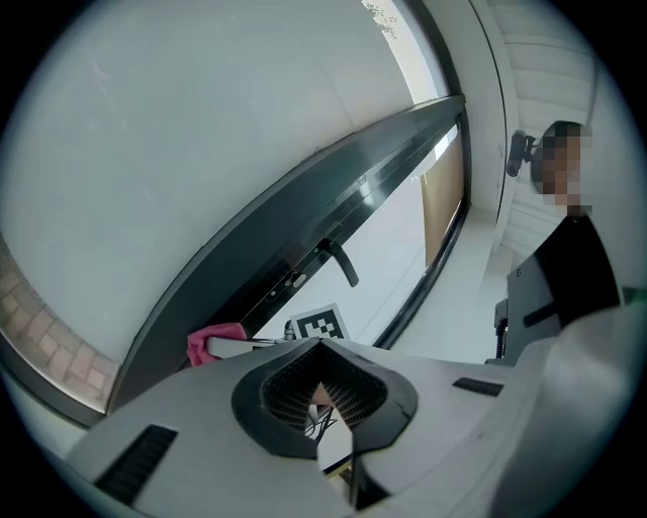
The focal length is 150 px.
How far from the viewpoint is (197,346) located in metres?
0.16

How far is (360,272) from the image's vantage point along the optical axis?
0.49m

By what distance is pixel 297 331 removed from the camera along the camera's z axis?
18.1 centimetres

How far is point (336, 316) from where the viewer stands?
0.670ft

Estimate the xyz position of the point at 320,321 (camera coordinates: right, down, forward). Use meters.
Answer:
(-0.006, 0.091, 0.195)

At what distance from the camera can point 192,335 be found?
0.16m

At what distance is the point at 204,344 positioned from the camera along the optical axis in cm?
16.2

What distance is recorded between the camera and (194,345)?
0.15 m

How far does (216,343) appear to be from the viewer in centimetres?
15.9

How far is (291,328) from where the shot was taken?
0.606 ft
